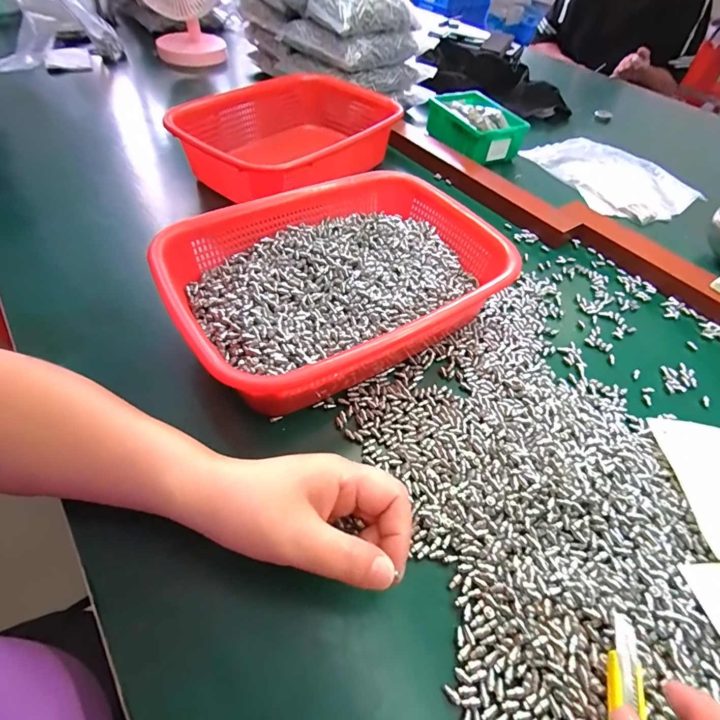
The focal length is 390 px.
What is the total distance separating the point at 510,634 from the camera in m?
0.227

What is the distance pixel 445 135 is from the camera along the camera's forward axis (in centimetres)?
66.5

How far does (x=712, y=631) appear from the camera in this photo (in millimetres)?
232

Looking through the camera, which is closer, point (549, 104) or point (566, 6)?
point (549, 104)

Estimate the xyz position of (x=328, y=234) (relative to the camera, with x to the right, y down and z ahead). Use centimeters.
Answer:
(-3.2, -12.8, 39.9)

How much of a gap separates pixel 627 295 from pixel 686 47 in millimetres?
1659

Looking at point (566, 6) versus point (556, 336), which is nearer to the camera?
point (556, 336)

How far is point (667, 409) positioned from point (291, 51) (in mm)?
776

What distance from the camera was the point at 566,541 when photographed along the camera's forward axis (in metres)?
0.264

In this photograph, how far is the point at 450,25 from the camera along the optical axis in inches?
45.63

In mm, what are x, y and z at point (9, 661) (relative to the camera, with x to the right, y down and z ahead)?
(-181, 156, 203)

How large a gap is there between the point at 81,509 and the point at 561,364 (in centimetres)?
39.5

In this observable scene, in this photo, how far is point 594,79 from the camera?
1.434 meters

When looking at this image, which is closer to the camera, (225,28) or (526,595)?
(526,595)

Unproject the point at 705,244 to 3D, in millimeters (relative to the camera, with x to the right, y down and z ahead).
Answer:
(441, -148, 502)

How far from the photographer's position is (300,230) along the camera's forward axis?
39.1 centimetres

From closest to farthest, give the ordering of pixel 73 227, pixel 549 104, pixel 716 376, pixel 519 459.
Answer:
1. pixel 519 459
2. pixel 716 376
3. pixel 73 227
4. pixel 549 104

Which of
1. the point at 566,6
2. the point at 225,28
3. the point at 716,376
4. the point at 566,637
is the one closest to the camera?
the point at 566,637

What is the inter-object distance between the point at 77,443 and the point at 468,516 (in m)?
0.245

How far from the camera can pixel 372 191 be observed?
433 mm

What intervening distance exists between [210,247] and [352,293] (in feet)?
0.452

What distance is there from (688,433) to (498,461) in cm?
16.7

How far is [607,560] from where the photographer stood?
0.842 feet
